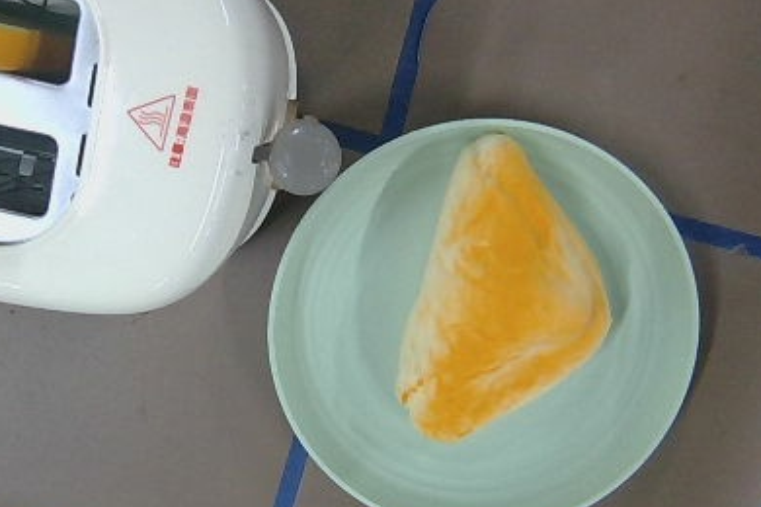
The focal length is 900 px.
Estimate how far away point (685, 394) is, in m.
0.444
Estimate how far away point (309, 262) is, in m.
0.429
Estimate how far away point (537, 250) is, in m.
0.393
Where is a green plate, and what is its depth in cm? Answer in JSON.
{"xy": [533, 468], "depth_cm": 44.8}
